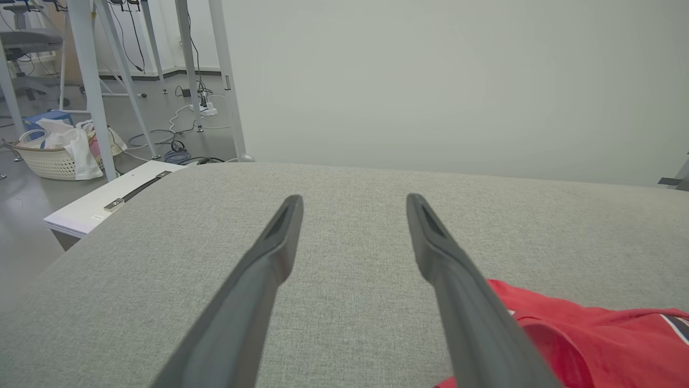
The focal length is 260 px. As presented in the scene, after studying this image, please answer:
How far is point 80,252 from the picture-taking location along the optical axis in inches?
11.41

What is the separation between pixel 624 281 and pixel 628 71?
1.679 ft

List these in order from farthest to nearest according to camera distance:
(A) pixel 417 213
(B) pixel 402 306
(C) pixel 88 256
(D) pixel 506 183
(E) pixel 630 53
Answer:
(E) pixel 630 53 > (D) pixel 506 183 > (C) pixel 88 256 > (B) pixel 402 306 > (A) pixel 417 213

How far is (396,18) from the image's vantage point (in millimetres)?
514

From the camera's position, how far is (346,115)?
0.64 m

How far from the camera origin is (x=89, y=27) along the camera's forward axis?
28.59 inches

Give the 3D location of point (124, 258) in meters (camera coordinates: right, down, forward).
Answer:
(-0.239, 0.080, 0.275)

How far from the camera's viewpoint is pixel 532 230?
0.32 m

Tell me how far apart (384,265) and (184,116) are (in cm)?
198.6

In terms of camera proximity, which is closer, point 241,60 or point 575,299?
point 575,299

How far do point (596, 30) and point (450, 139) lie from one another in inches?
13.12

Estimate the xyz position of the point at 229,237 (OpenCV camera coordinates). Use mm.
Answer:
(-133, 60, 300)

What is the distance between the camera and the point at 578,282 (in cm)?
25.6

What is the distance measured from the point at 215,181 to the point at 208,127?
1.43 metres

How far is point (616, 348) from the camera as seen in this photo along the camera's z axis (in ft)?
0.54

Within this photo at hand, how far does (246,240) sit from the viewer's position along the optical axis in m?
0.30

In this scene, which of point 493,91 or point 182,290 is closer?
point 182,290

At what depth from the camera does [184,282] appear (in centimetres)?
25.0

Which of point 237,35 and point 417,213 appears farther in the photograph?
point 237,35

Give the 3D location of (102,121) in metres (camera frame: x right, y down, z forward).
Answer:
(-0.840, -0.219, 0.872)

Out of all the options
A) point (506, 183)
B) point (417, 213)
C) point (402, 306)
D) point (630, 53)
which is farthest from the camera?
point (630, 53)

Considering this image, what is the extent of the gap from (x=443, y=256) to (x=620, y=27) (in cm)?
71.1

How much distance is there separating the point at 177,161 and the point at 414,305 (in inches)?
52.36
